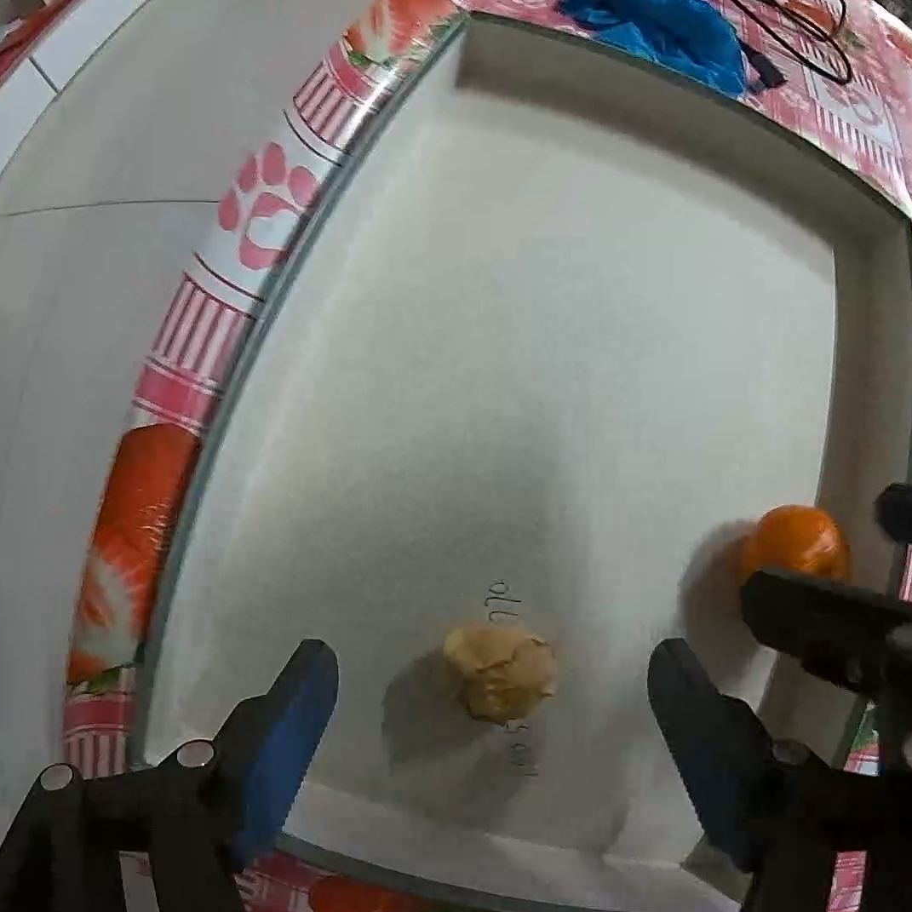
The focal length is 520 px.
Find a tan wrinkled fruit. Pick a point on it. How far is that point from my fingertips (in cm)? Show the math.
Where the fingertips would meet: pixel (491, 648), depth ~ 13.1 cm
Tan wrinkled fruit: pixel (499, 671), depth ~ 12.5 cm
Forward = object depth - fingertip depth = 12.5 - 13.1 = -0.6 cm
Right of the fingertips ~ 0.2 cm
Down from the fingertips ~ 0.4 cm
Total distance = sqrt(forward**2 + right**2 + down**2) = sqrt((-0.6)**2 + 0.2**2 + 0.4**2) = 0.7 cm
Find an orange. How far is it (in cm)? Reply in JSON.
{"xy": [796, 544], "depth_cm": 13.6}
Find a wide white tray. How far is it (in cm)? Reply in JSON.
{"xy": [589, 290], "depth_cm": 16.3}
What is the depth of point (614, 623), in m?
0.155
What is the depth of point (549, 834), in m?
0.149
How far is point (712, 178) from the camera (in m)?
0.171
